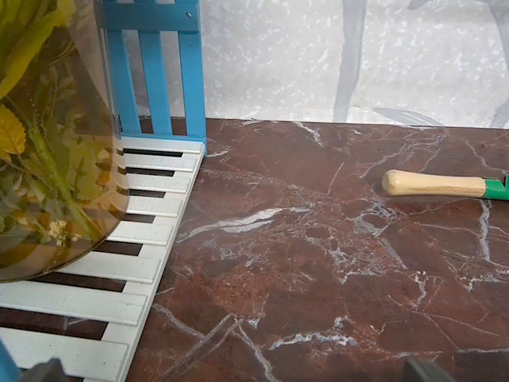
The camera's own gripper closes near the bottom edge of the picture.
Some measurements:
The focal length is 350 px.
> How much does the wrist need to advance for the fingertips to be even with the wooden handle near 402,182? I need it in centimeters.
21.7 cm
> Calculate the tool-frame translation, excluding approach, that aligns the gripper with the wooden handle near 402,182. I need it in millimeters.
153 mm to the right and 56 mm down
